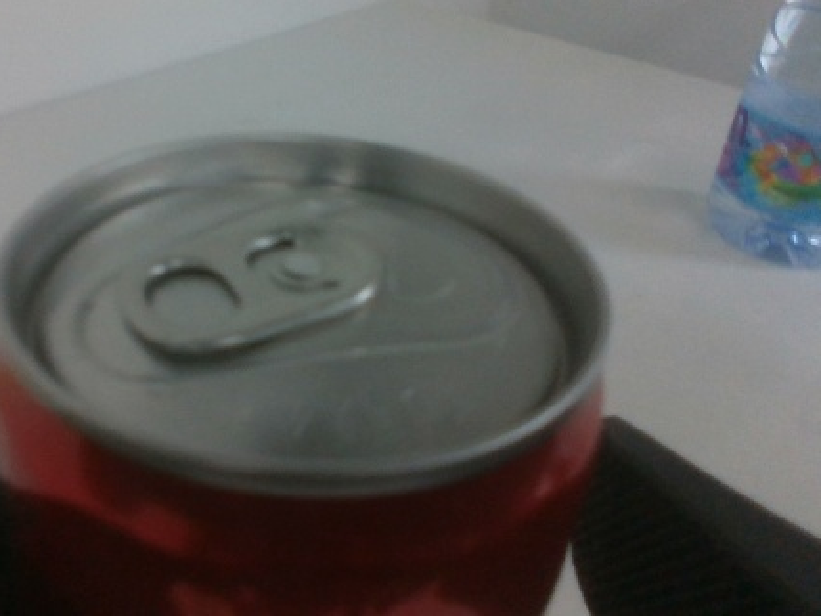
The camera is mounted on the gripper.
aim check on the can at (295, 368), tolerance 0.03 metres -> No.
From this vantage point, how far off is the can at (295, 368)? -> 0.260 metres.
